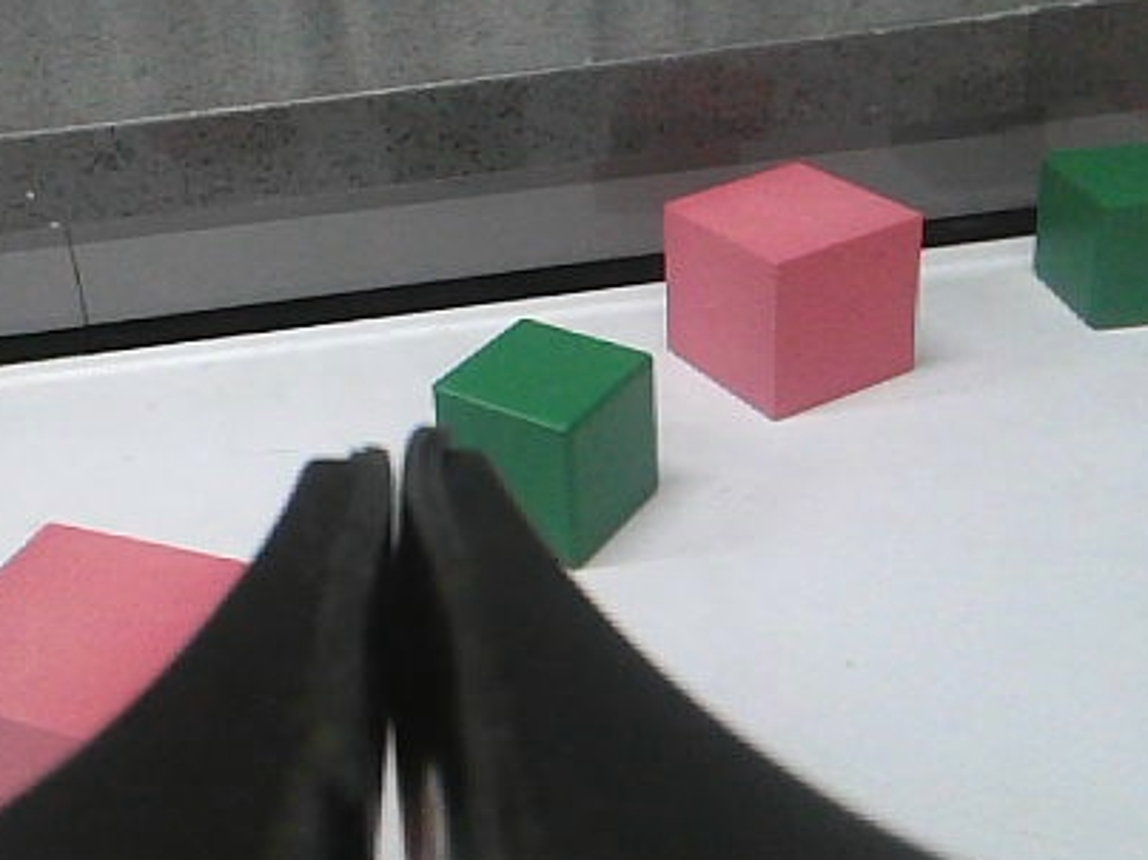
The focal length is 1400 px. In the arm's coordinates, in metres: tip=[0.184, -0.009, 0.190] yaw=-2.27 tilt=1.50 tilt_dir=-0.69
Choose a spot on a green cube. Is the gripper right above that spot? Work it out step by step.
Green cube: pixel (554, 428)
Going straight down, the gripper lands: below the picture
Offset right in the picture ≈ 0.033 m
Offset up in the picture ≈ 0.241 m
Picture right, in the arm's axes = (cos(yaw), sin(yaw)) = (cos(-2.27), sin(-2.27)) = (-0.644, -0.765)
Picture up, in the arm's axes = (-sin(yaw), cos(yaw)) = (0.765, -0.644)
Move = offset right * picture right + offset up * picture up = 0.033 * (-0.644, -0.765) + 0.241 * (0.765, -0.644) = (0.163, -0.180) m
Target = tip + move = (0.184, -0.009) + (0.163, -0.180) = (0.347, -0.189) m
Distance to move = sqrt(0.163^2 + (-0.180)^2) = 0.243 m
Lined up (within 0.02 m)? 0.243 >= 0.02, so no
